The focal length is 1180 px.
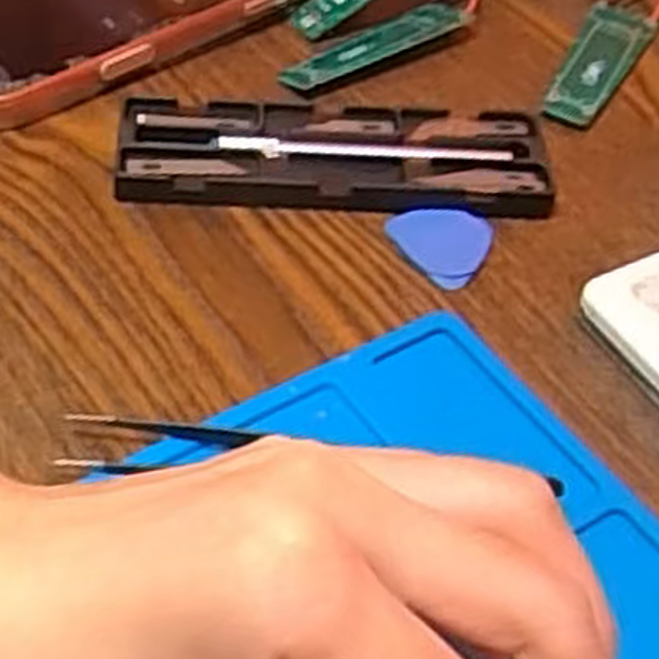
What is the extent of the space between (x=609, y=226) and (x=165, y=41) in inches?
5.85

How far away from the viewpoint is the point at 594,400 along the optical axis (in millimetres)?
311

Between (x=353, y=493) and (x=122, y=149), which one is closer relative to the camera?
(x=353, y=493)

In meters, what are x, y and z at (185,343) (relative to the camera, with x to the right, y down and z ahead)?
(-0.038, 0.004, 0.308)

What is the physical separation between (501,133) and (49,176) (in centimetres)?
13.7

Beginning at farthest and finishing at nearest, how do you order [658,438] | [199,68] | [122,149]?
1. [199,68]
2. [122,149]
3. [658,438]

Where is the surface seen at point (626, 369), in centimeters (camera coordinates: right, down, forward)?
(7.7, 1.0, 31.7)

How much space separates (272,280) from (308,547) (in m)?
0.154

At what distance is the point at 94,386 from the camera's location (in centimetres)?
29.4

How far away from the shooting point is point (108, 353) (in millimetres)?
301

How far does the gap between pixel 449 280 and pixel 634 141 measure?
9.3cm

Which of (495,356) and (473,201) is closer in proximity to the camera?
(495,356)

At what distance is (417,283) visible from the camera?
0.330m

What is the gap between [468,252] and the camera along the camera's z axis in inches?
13.36

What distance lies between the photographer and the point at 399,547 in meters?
0.193

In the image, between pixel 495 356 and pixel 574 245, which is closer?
pixel 495 356

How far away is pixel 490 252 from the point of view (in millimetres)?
340

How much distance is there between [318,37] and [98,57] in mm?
80

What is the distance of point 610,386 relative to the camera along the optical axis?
31.4cm

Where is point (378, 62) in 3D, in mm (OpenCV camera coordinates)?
(16, -88, 391)

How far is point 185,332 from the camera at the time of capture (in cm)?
30.9

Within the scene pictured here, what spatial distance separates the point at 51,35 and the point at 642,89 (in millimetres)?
195

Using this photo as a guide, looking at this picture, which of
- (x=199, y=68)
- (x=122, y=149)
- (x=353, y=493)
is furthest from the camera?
(x=199, y=68)
